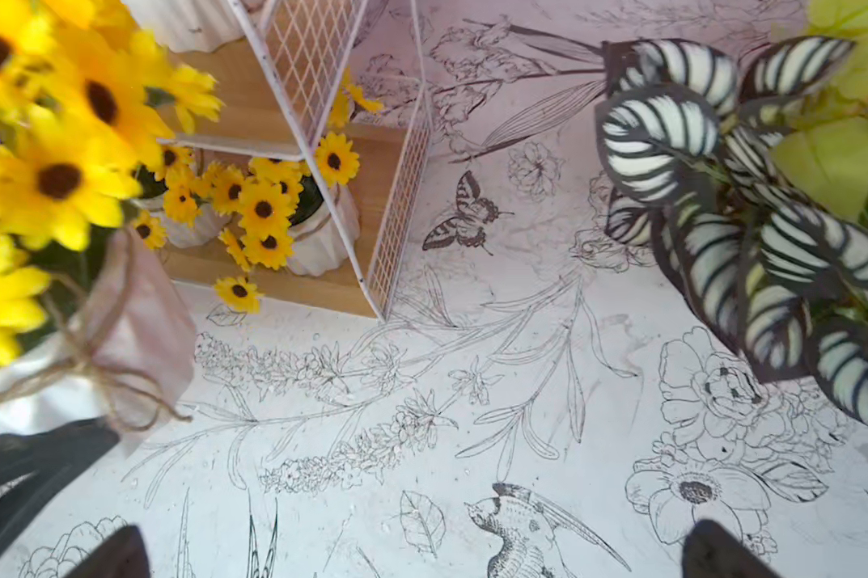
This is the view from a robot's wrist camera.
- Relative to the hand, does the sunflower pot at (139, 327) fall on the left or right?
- Left
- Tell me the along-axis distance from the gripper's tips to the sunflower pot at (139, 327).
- 4.2 inches
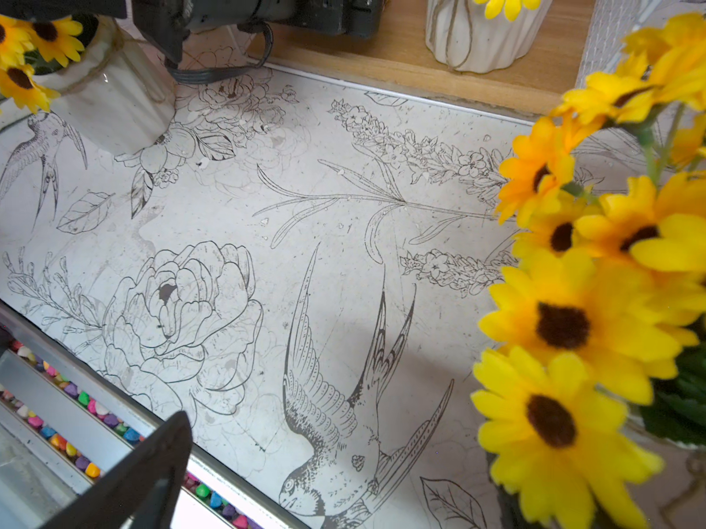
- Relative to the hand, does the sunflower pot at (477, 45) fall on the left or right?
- Right
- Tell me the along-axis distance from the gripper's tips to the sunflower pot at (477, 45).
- 8.2 inches
